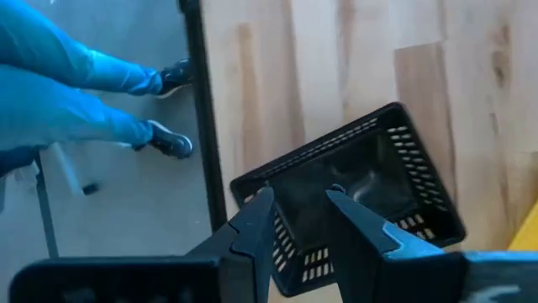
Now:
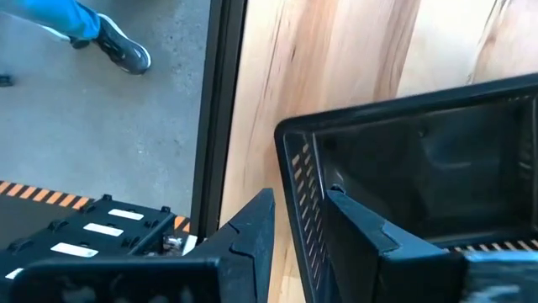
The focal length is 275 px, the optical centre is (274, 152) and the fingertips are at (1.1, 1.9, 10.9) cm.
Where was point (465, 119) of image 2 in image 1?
[346, 154]
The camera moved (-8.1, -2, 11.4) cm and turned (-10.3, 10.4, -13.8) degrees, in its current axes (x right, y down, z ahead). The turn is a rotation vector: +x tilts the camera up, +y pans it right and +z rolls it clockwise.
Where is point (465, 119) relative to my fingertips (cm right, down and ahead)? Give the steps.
In image 1: (346, 154)
Lens distortion: small
Corrected for the turn = (346, 154) rotated by (10.3, -10.4, 13.8) degrees = (299, 116)
Disparity in x = 299 - 465 = -166 px
Pixels from centre = 299 - 274 = 25 px
Depth = (focal length · move right - pixels from centre · move ahead) / disparity = (275 · (-8.1) - 25 · 11.4) / (-166) = (-2227.5 - 285) / (-166) = -2512.5 / (-166) = 15.1 cm
Right of the camera = (x - centre x) · depth / focal length = (465 - 274) · 15.1 / 275 = 10.5 cm
Down from the camera = (y - centre y) · depth / focal length = (119 - 152) · 15.1 / 275 = -1.8 cm
Offset = (right, down, depth) - fingertips = (10.5, -1.8, 15.1) - (1.1, 1.9, 10.9) = (9.4, -3.7, 4.2) cm
Between the fingers? no
